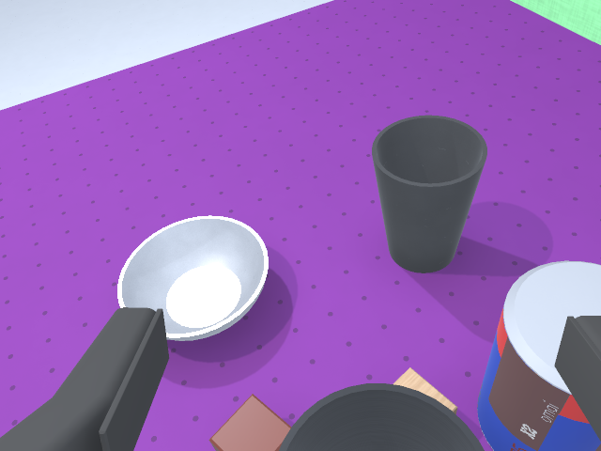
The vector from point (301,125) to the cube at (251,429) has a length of 34 cm.
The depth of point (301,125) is 55 cm.
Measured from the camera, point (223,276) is 41 cm away.
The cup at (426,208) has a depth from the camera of 33 cm.
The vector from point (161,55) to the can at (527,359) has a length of 225 cm.
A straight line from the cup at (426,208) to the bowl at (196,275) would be 19 cm long.
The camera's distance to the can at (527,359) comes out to 23 cm.
